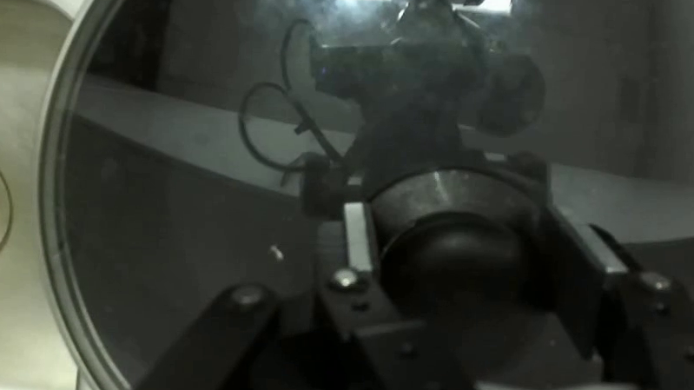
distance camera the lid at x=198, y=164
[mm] 189mm
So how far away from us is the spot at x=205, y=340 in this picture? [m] 0.106m
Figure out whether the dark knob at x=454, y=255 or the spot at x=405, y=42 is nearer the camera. the dark knob at x=454, y=255
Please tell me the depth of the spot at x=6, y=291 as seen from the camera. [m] 0.520m
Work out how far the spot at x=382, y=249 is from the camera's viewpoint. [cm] 15.5cm
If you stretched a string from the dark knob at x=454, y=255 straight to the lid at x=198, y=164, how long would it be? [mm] 84mm
